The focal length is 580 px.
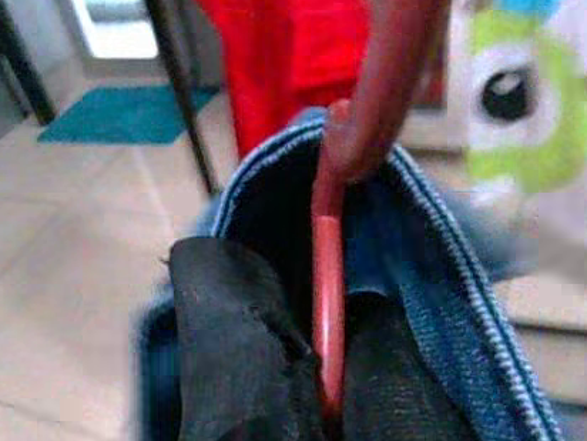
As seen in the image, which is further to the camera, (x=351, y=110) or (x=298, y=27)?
(x=298, y=27)

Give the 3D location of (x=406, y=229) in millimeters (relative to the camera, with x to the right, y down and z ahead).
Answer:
(18, 1, 92)

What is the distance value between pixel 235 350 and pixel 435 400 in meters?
0.023

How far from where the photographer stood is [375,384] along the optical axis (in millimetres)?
65

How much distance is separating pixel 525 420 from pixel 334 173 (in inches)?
1.73

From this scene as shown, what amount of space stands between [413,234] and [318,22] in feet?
1.511

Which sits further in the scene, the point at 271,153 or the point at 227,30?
the point at 227,30

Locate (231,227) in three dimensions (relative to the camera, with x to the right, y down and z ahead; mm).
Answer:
(-11, 1, 101)

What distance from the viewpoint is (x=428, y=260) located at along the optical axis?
0.093m

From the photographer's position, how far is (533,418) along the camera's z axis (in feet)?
0.265

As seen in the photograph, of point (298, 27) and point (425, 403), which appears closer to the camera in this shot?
point (425, 403)

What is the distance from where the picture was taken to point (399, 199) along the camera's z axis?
0.091m

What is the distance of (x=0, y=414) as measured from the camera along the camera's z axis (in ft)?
3.256

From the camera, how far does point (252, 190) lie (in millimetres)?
99

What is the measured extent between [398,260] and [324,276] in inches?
0.85

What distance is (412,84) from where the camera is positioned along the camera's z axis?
0.210ft

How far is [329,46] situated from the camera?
0.525 m

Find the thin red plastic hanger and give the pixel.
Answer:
[379,119]
